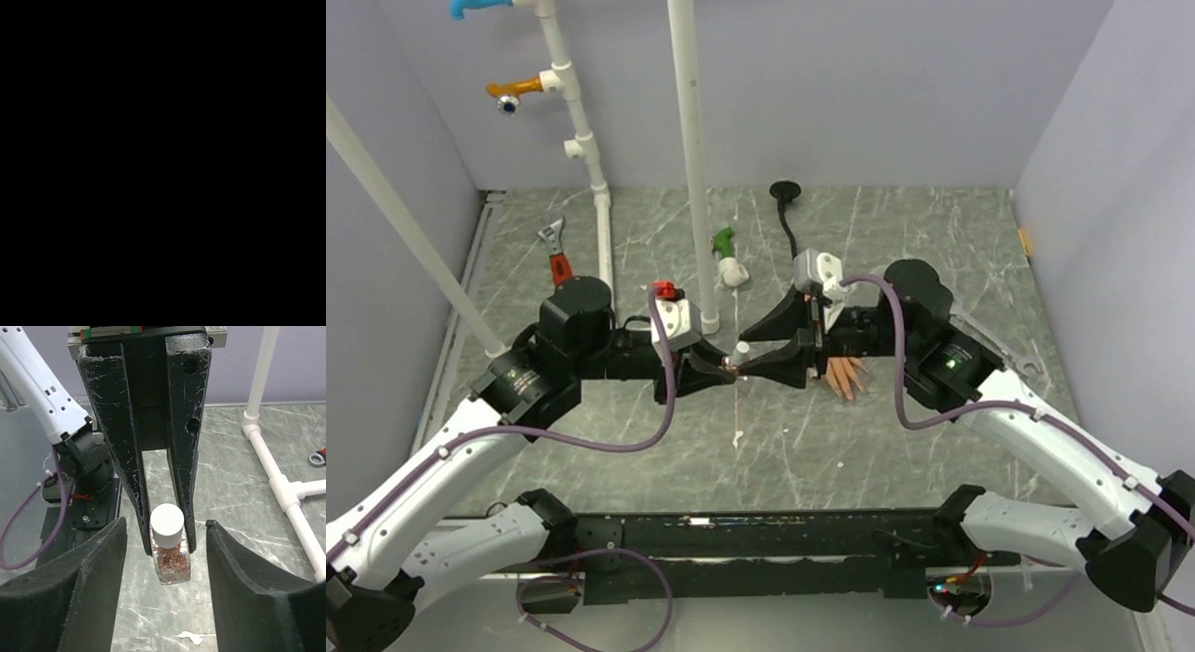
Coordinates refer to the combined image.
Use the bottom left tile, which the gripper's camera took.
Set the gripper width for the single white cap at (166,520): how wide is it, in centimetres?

Maybe 1.8 cm.

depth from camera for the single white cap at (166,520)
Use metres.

Roughly 0.165 m.

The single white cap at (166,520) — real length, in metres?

Around 0.026 m, longest side.

